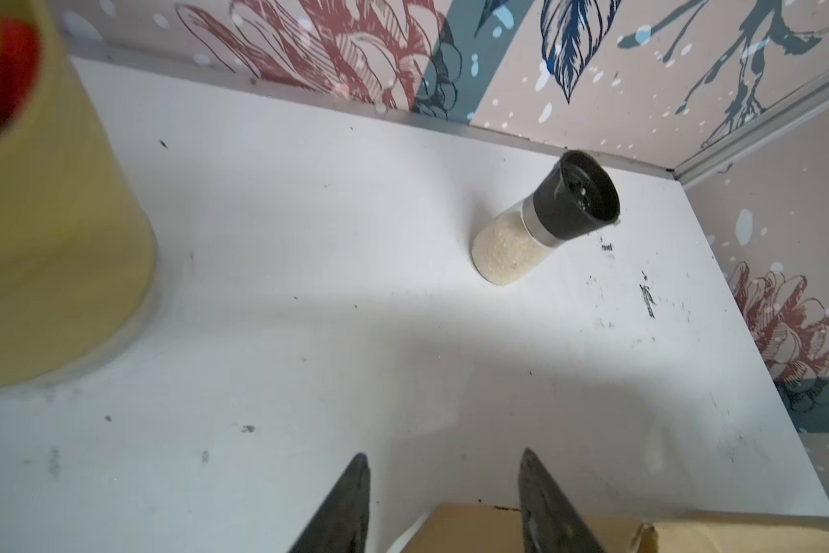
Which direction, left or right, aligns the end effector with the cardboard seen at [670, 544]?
Right
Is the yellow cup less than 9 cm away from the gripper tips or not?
Nope
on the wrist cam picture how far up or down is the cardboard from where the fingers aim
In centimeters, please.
4.9 cm down
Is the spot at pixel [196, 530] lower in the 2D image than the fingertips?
Yep
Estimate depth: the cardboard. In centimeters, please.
12.1 cm
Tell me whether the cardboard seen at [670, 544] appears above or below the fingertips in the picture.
Below
